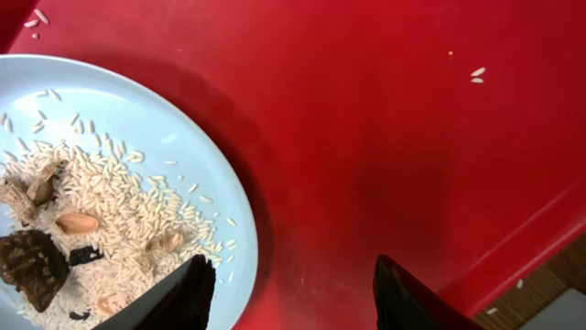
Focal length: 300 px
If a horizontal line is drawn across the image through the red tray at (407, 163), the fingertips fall below it.
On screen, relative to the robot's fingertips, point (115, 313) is lower.
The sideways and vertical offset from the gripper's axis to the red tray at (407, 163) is 6.5cm to the right and 0.0cm up.
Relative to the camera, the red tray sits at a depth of 16.6cm.
